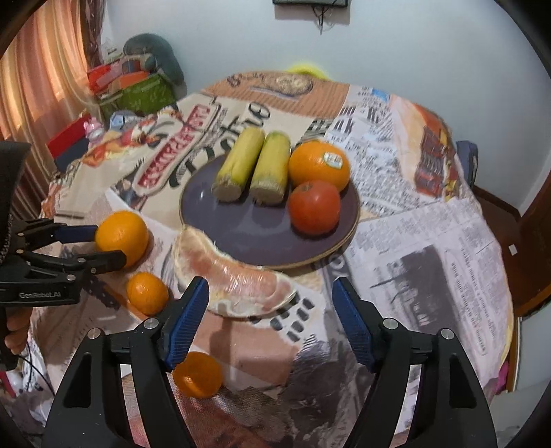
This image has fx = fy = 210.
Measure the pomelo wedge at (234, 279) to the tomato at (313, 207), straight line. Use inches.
The distance is about 3.4 in.
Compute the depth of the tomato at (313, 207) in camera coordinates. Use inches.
The depth is 6.8 in.
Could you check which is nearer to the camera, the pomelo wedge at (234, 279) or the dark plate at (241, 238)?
The pomelo wedge is nearer.
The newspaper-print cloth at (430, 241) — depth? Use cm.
The depth is 19.2 cm.
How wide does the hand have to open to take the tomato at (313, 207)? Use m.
Approximately 0.047 m.
